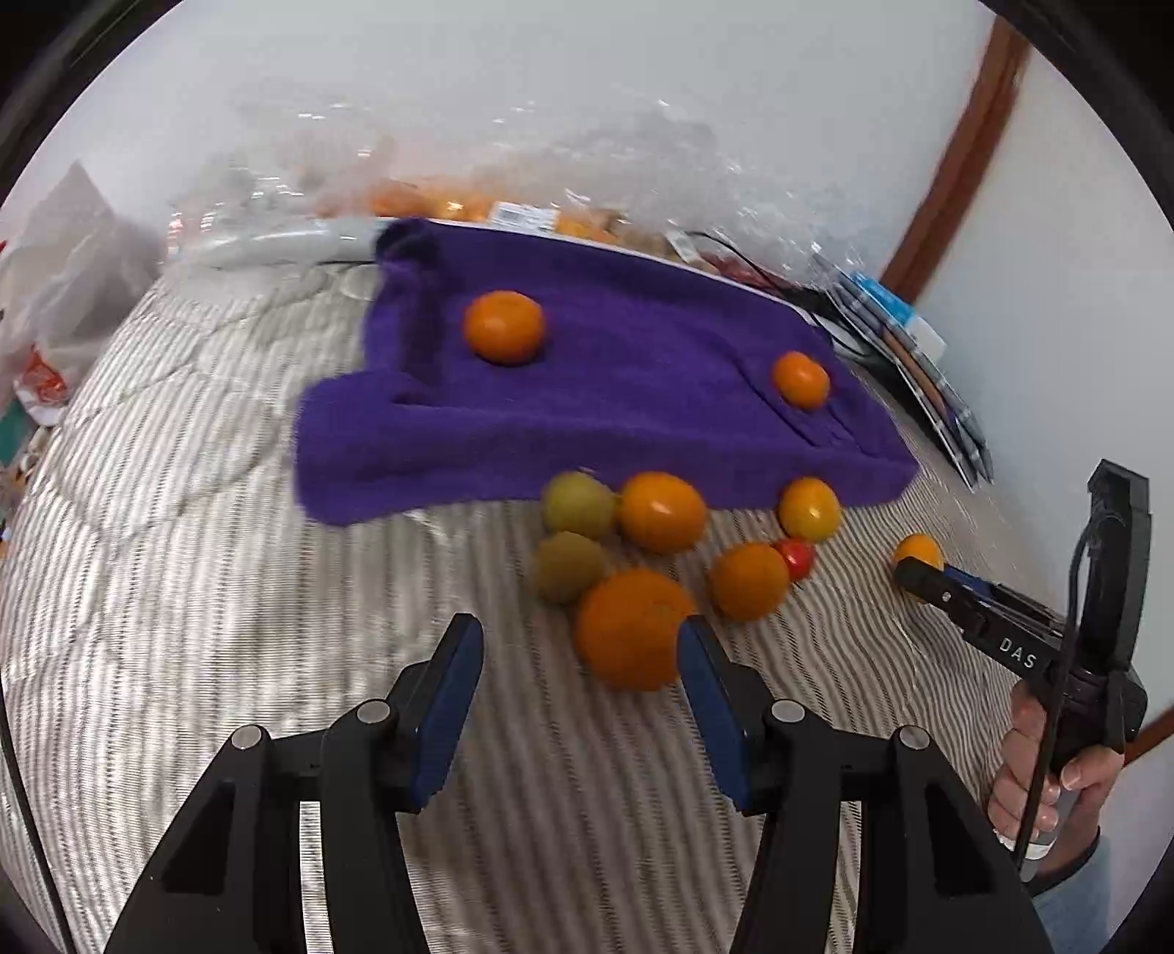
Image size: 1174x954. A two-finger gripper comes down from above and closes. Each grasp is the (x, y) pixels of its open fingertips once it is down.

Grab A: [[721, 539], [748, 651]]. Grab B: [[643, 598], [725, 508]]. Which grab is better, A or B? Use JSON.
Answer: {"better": "A", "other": "misses"}

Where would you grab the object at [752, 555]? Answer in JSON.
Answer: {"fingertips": [[726, 536], [753, 656]]}

